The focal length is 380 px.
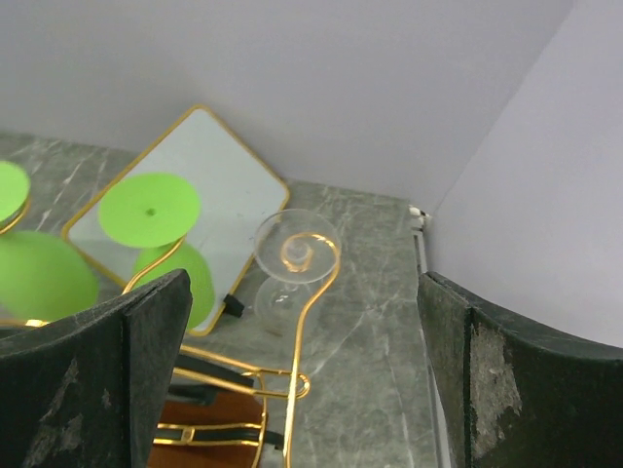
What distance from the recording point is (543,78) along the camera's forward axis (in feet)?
1.548

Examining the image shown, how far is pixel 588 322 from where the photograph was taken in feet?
1.134

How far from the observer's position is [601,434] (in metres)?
0.057

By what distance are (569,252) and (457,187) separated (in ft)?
0.964

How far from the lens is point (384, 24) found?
0.485 meters

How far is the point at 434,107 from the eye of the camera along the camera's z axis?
57.1 centimetres

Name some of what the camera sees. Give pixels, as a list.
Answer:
- clear upside-down glass [292, 257]
- gold curl [299, 331]

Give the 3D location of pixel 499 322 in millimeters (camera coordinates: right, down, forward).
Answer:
(42, 21, 89)

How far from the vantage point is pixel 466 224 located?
60.3cm

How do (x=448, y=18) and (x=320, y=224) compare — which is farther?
(x=448, y=18)

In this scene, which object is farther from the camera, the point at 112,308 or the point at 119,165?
the point at 119,165

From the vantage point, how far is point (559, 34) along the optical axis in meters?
0.458

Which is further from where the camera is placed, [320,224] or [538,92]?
[538,92]

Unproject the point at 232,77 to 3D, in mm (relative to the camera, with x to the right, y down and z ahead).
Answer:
(-129, -228, 565)

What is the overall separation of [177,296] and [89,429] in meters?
0.057

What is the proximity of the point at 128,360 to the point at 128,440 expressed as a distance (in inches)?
0.81

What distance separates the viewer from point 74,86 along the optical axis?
23.43 inches

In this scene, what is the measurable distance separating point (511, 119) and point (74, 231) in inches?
22.59
